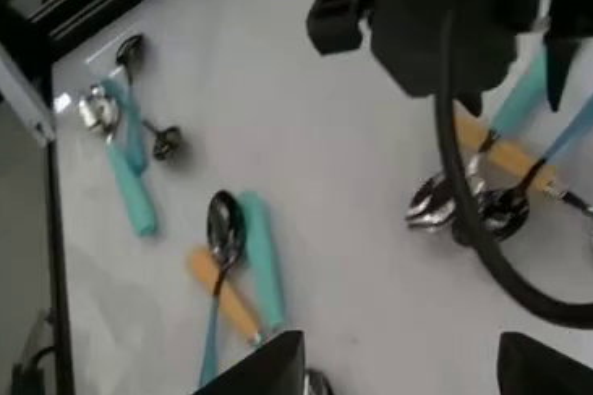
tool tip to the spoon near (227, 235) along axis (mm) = 260
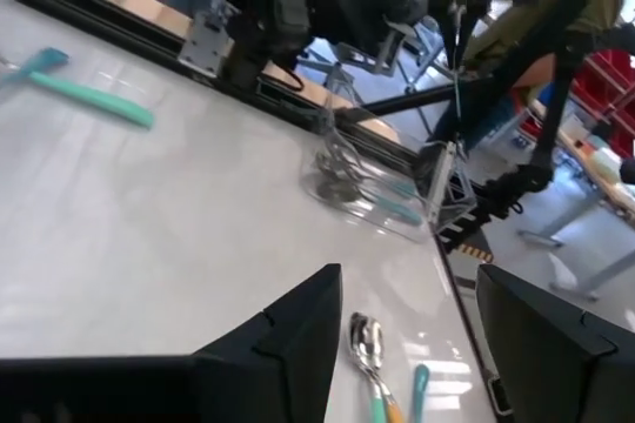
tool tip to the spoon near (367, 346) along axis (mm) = 239
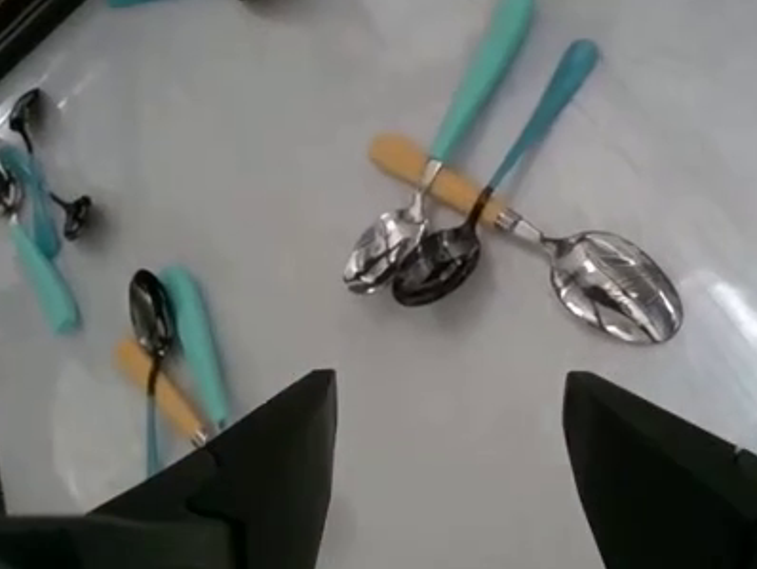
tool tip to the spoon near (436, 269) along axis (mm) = 188
